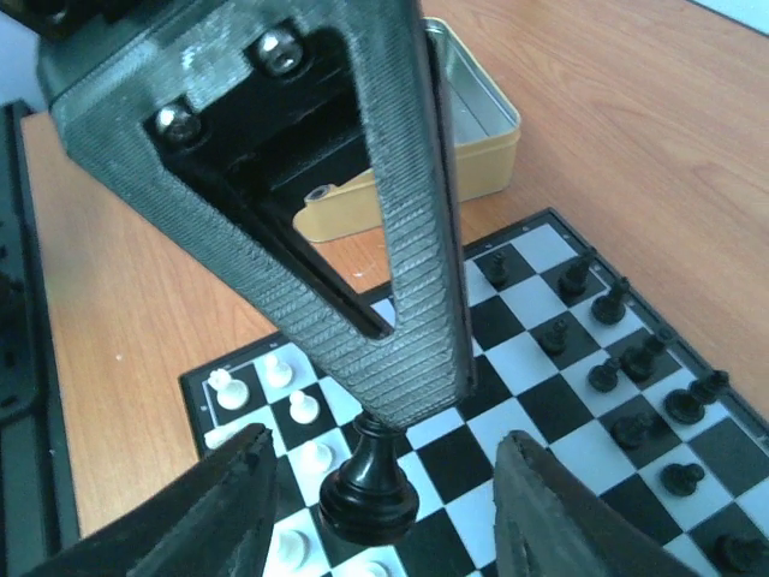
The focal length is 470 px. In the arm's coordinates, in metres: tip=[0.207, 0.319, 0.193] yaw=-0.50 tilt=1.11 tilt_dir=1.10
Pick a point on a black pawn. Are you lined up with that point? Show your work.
Black pawn: at (369, 501)
Going straight down, the gripper lands at: (391, 446)
Gap right in the image ≈ -0.002 m
Gap up in the image ≈ -0.016 m
Image right, in the arm's axes = (cos(yaw), sin(yaw)) = (cos(-0.50), sin(-0.50)) = (0.878, -0.479)
Image up, in the arm's axes = (-sin(yaw), cos(yaw)) = (0.479, 0.878)
Move = gap right × image right + gap up × image up = -0.002 × (0.878, -0.479) + (-0.016) × (0.479, 0.878) = (-0.009, -0.013) m
New position = tip + move = (0.207, 0.319) + (-0.009, -0.013) = (0.198, 0.306) m
Length of the move = √((-0.009)² + (-0.013)²) = 0.016 m
Lined up (within 0.02 m)? 0.016 < 0.02, so yes
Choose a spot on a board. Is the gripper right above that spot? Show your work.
Board: at (535, 393)
Going straight down, the gripper lands at: (391, 446)
Gap right in the image ≈ 0.070 m
Gap up in the image ≈ 0.077 m
Image right, in the arm's axes = (cos(yaw), sin(yaw)) = (cos(-0.50), sin(-0.50)) = (0.878, -0.479)
Image up, in the arm's axes = (-sin(yaw), cos(yaw)) = (0.479, 0.878)
Move = gap right × image right + gap up × image up = 0.070 × (0.878, -0.479) + 0.077 × (0.479, 0.878) = (0.098, 0.034) m
New position = tip + move = (0.207, 0.319) + (0.098, 0.034) = (0.305, 0.353) m
Length of the move = √(0.098² + 0.034²) = 0.104 m
Lined up (within 0.02 m)? 0.104 ≥ 0.02, so no
